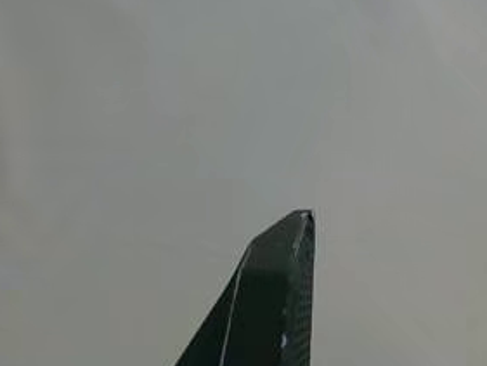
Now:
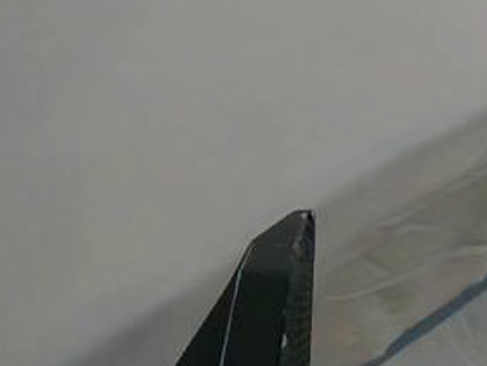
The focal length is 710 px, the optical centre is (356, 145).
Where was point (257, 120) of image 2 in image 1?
[473, 274]
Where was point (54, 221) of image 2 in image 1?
hidden
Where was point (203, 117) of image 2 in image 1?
[415, 260]
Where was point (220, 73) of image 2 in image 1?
[437, 209]
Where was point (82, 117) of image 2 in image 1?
hidden
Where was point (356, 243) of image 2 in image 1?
out of view
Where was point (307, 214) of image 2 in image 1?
on the gripper
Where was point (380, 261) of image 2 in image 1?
out of view
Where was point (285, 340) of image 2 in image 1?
on the gripper
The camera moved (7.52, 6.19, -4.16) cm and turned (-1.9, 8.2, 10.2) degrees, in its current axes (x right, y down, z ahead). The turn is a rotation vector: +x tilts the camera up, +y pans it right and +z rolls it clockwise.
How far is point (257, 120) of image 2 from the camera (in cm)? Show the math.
Same point in image 1: (473, 274)
Lens distortion: small
Without the rotation = (473, 274) rotated by (1.9, -8.2, -10.2) degrees = (389, 235)
Parallax in x = 389 − 257 = 132 px
Pixels from centre = 389 − 356 = 33 px
Depth = (focal length × move right − pixels from centre × move ahead) ÷ parallax = (710 × 7.52 − 33 × (-4.16)) ÷ 132 = (5339.2 − (-137.28)) ÷ 132 = 5476.48 ÷ 132 = 41.5 cm
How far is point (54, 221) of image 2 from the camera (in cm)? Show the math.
Same point in image 1: hidden, so can't triangulate
Estimated depth ≈ 36.4 cm
